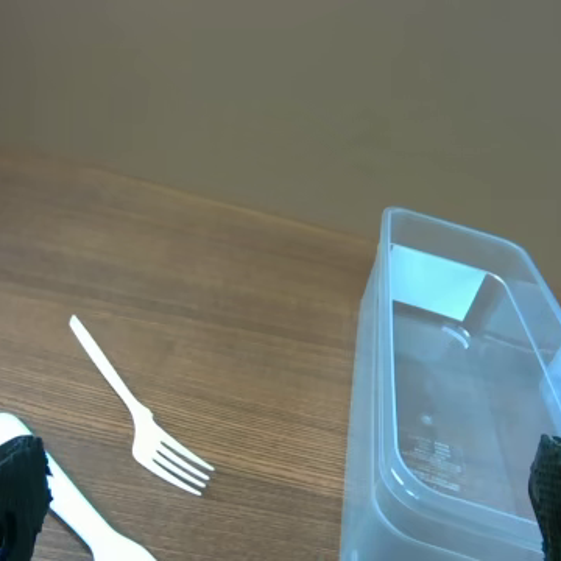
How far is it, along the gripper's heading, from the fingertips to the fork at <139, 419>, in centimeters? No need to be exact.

Approx. 17 centimeters.

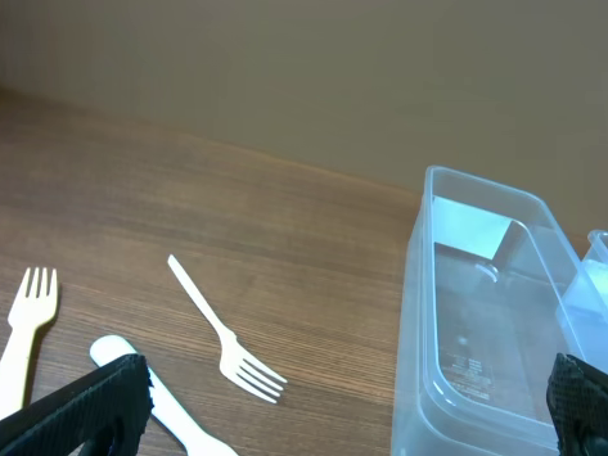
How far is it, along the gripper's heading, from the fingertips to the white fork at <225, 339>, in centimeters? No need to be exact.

Approx. 17 centimeters.

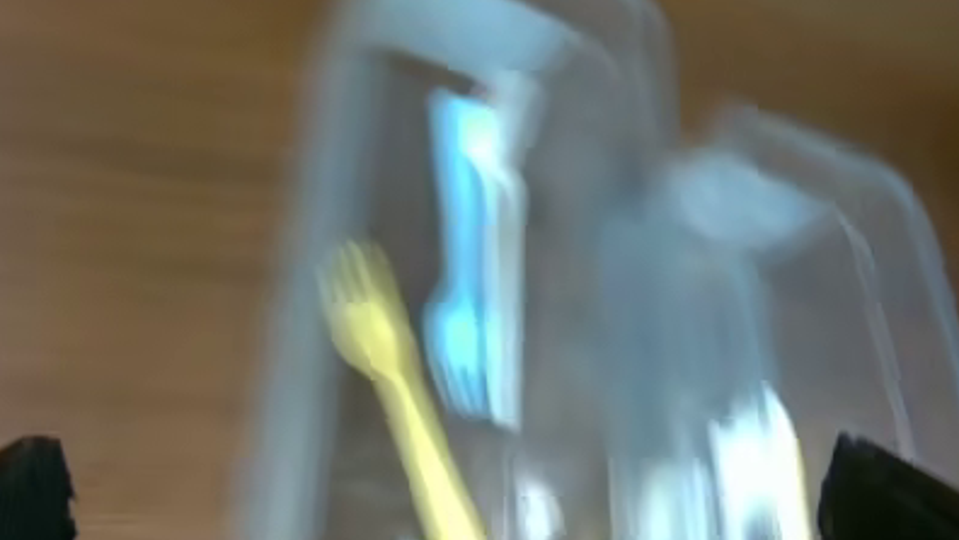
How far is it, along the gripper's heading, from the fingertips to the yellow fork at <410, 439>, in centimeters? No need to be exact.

Approx. 17 centimeters.

